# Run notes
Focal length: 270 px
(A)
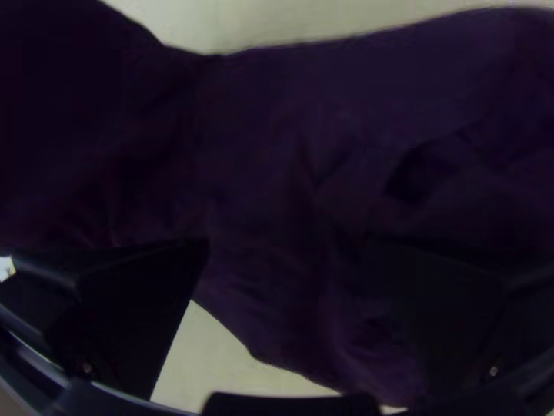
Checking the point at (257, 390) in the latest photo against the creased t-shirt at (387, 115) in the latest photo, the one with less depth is the creased t-shirt at (387, 115) in the latest photo.
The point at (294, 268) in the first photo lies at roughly 13.5 centimetres from the camera.
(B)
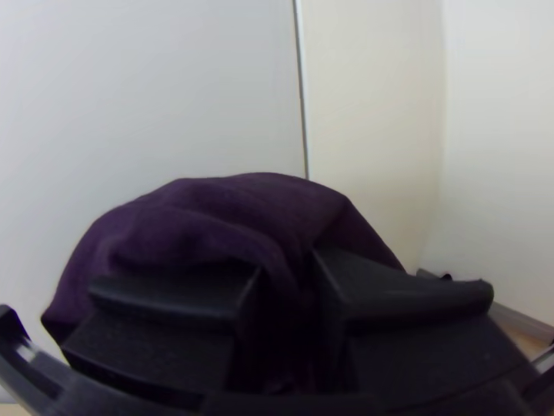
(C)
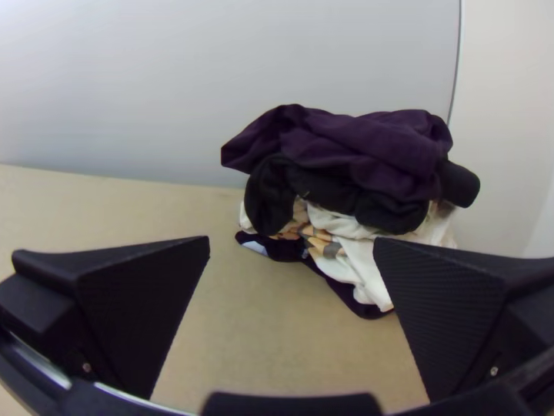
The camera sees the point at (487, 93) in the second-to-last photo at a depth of 80.8 centimetres.
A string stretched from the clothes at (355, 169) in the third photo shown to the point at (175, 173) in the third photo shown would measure 47.1 centimetres.
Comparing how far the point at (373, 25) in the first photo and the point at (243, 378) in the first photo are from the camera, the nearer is the point at (373, 25) in the first photo.
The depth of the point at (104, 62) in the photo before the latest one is 29.4 centimetres.
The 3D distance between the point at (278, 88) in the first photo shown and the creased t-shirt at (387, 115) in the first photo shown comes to 6.4 centimetres.
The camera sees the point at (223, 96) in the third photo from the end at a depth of 15.3 centimetres.
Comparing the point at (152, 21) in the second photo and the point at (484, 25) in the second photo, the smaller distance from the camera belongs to the point at (152, 21) in the second photo.
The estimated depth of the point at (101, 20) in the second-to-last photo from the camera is 25.7 centimetres.
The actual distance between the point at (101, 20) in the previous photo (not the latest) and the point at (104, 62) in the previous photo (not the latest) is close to 7.1 centimetres.
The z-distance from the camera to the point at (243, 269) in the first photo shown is 14.2 centimetres.
